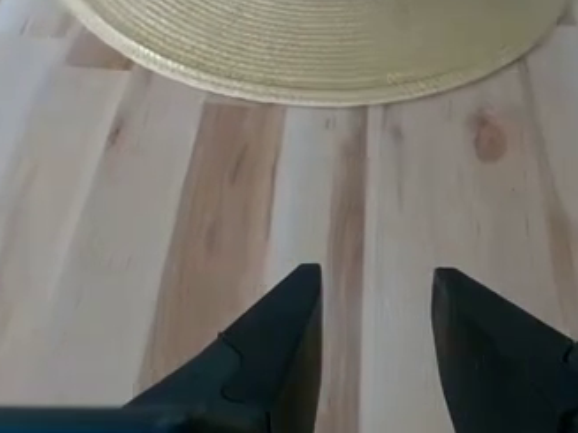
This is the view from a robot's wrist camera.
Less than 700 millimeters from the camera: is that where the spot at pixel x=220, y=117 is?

yes

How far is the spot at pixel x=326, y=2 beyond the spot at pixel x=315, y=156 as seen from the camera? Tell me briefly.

Roughly 65 millimeters.

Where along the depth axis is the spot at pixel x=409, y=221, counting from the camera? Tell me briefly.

About 294 millimeters from the camera.

